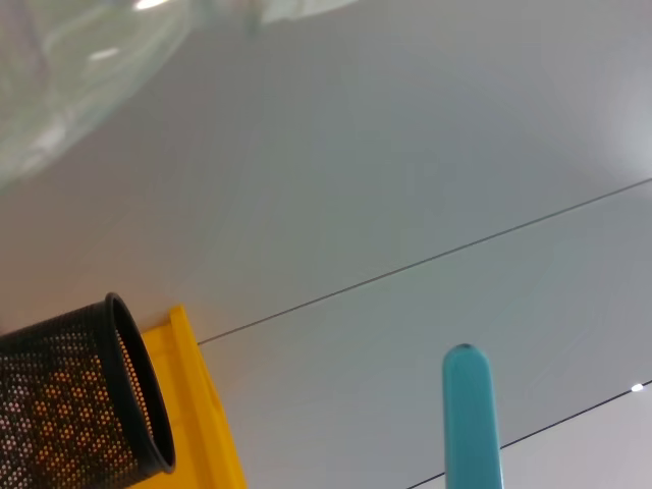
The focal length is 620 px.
| camera range to the point at (316,136) | 17 inches |
| further back: the point at (645,297) or the point at (648,116) | the point at (645,297) |
| depth order the point at (607,173) vs the point at (329,72) - farther | the point at (607,173) |
| nearer to lens (the point at (132,202) / the point at (509,233)) | the point at (132,202) |
| est. distance the point at (316,136) to the point at (607,173) | 12 inches |
